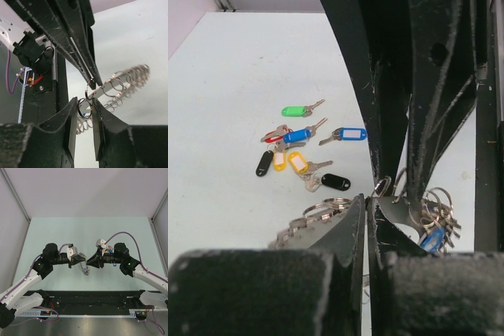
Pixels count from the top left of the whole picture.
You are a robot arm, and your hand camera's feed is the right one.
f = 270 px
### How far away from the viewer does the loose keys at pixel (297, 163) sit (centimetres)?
45.6

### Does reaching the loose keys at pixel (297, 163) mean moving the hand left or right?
left

